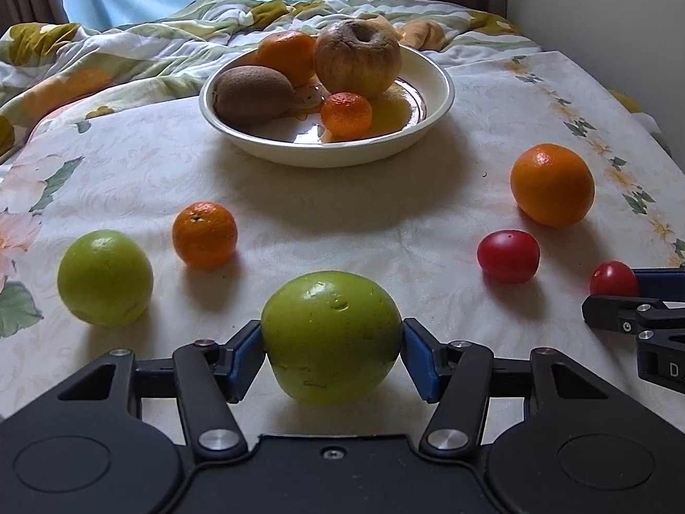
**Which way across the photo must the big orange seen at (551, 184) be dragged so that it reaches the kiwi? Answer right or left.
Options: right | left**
left

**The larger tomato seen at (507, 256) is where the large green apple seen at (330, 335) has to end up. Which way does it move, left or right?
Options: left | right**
right

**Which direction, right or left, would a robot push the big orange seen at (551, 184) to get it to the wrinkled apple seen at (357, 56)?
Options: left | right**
left

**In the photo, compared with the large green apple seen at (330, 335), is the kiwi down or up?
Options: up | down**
up

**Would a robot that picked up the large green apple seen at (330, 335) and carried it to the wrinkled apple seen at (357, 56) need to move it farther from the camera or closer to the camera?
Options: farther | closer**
farther

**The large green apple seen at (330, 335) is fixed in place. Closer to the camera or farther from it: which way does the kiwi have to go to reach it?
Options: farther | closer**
closer

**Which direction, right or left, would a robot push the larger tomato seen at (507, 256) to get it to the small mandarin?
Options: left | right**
left

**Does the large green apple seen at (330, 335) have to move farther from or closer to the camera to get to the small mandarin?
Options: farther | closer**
farther

